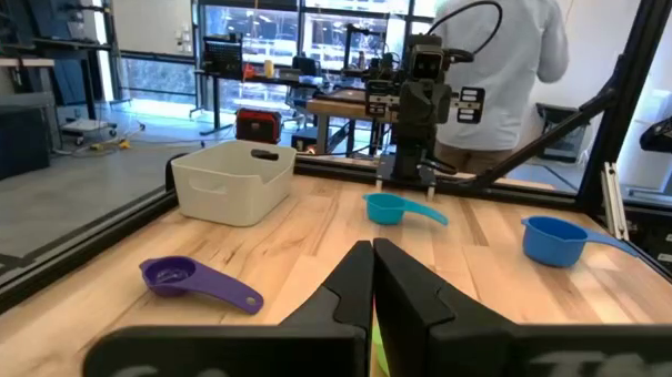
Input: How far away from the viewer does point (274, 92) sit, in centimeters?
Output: 430.3 centimeters.
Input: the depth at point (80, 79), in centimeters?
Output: 403.7 centimeters.
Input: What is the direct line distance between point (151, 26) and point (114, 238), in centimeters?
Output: 495.2 centimeters.
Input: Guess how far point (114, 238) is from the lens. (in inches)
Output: 17.9 inches.
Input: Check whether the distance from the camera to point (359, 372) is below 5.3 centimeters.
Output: Yes.
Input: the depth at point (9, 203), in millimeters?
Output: 2358 millimeters.
